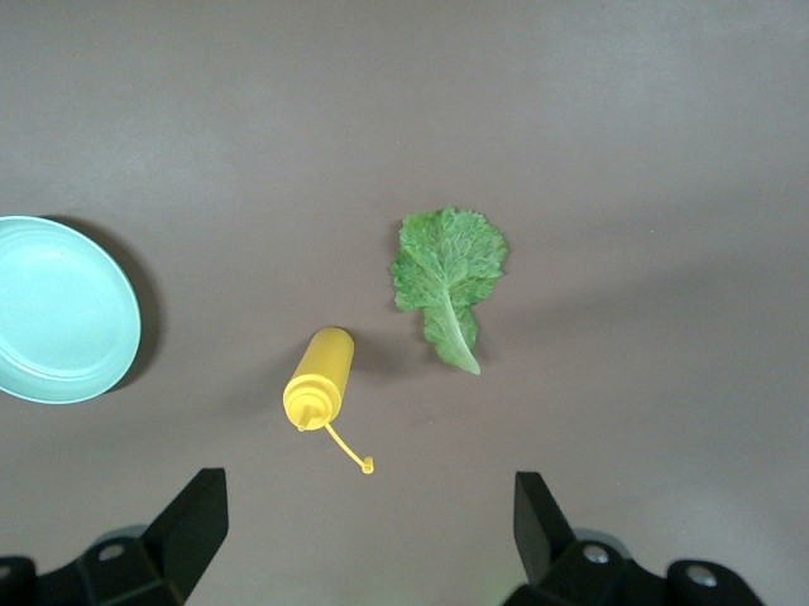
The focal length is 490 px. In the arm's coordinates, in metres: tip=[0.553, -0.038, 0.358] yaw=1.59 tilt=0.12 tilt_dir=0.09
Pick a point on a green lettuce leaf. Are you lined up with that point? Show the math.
Green lettuce leaf: pixel (445, 270)
Going straight down, the gripper lands at: (390, 280)
Error right in the picture: about 0.056 m
Error up in the picture: about 0.013 m
Picture right, in the arm's axes = (cos(yaw), sin(yaw)) = (cos(1.59), sin(1.59)) = (-0.019, 1.000)
Picture up, in the arm's axes = (-sin(yaw), cos(yaw)) = (-1.000, -0.019)
Move = error right * picture right + error up * picture up = 0.056 * (-0.019, 1.000) + 0.013 * (-1.000, -0.019) = (-0.014, 0.056) m
Target = tip + move = (0.553, -0.038) + (-0.014, 0.056) = (0.539, 0.018) m
Length of the move = sqrt((-0.014)^2 + 0.056^2) = 0.058 m
Lined up (within 0.02 m)? 0.058 >= 0.02, so no
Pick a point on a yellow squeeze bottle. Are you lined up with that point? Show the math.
Yellow squeeze bottle: pixel (312, 394)
Going straight down, the gripper lands at: (390, 280)
Error right in the picture: about -0.060 m
Error up in the picture: about -0.063 m
Picture right, in the arm's axes = (cos(yaw), sin(yaw)) = (cos(1.59), sin(1.59)) = (-0.019, 1.000)
Picture up, in the arm's axes = (-sin(yaw), cos(yaw)) = (-1.000, -0.019)
Move = error right * picture right + error up * picture up = -0.060 * (-0.019, 1.000) + (-0.063) * (-1.000, -0.019) = (0.064, -0.059) m
Target = tip + move = (0.553, -0.038) + (0.064, -0.059) = (0.617, -0.097) m
Length of the move = sqrt(0.064^2 + (-0.059)^2) = 0.087 m
Lined up (within 0.02 m)? 0.087 >= 0.02, so no
